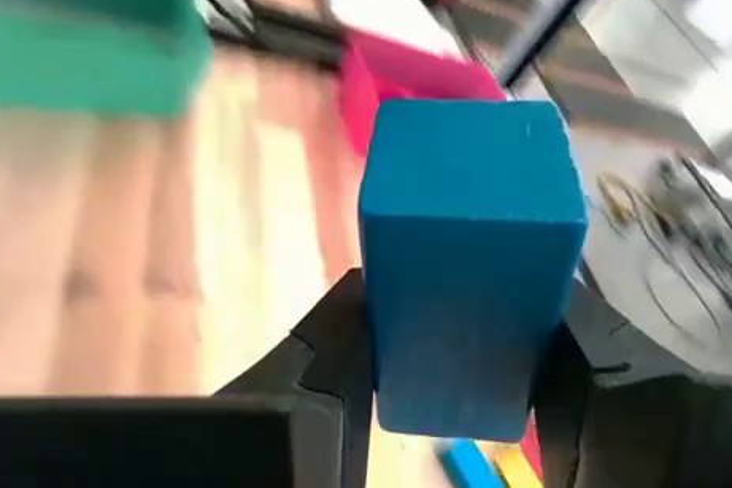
[request] the blue block at x=470, y=191 broader than 5 centimeters
Reply YES or NO.
[reply] NO
[request] Estimate the distance from the camera to the blue block at x=470, y=191.
[reply] 7.1 centimeters
